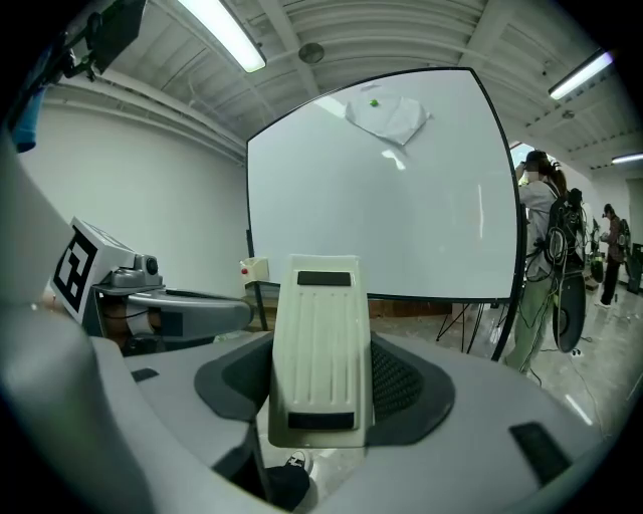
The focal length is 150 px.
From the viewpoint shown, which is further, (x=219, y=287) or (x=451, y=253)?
(x=219, y=287)

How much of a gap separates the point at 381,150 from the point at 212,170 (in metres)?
2.429

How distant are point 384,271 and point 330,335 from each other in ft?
1.593

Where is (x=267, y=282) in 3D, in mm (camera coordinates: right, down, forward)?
(-305, 144, 812)

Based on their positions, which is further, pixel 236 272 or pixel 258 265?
pixel 236 272

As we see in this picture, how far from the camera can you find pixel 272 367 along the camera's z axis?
0.232ft

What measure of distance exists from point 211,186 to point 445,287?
8.858ft

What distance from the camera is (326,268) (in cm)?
9.6

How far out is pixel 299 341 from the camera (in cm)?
7.6

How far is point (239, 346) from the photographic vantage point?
63mm

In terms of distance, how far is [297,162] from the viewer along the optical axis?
2.013 feet

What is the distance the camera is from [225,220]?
2113 mm

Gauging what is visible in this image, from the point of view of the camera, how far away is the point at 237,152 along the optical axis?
73.16 inches

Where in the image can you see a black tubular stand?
(506, 327)

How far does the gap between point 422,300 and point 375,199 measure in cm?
39.2

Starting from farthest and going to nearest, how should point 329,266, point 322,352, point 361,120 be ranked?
point 361,120 > point 329,266 > point 322,352

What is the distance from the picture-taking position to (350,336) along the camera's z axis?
79mm

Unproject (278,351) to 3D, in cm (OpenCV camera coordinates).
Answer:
(-2.4, 5.2, 7.3)
